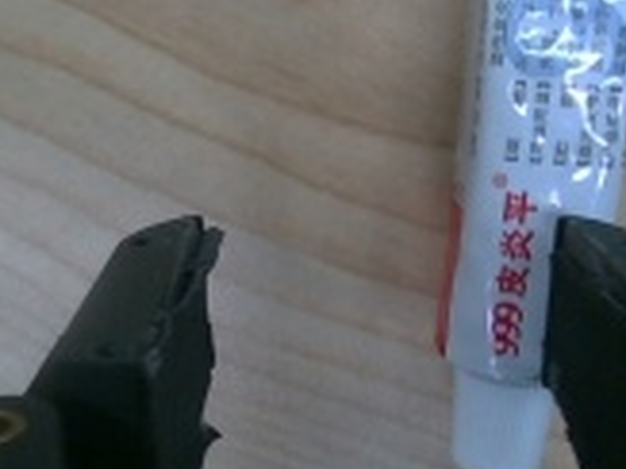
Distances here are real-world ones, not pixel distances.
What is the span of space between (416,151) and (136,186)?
42 millimetres

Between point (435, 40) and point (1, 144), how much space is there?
6.5 centimetres

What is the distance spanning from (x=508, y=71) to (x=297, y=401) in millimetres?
66

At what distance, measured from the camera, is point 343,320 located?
131mm

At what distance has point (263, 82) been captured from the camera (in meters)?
0.12

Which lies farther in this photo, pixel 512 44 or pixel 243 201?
pixel 243 201

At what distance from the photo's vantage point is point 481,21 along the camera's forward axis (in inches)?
3.69

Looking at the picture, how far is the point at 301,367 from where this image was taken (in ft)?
0.44

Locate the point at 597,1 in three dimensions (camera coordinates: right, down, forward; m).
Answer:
(0.033, -0.027, 0.096)

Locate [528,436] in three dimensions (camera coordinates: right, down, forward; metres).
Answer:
(0.025, 0.024, 0.098)

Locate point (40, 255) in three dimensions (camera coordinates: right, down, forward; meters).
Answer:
(-0.042, 0.003, 0.130)

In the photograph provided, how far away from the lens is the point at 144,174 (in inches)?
4.92

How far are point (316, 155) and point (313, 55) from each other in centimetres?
1.5

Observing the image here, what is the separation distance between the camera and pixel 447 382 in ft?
0.44

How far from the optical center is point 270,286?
0.13 metres

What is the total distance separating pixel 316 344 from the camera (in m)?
0.13

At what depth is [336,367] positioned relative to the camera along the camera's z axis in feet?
0.44

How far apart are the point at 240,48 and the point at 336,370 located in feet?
0.17

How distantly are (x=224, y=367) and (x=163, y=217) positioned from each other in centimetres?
2.7
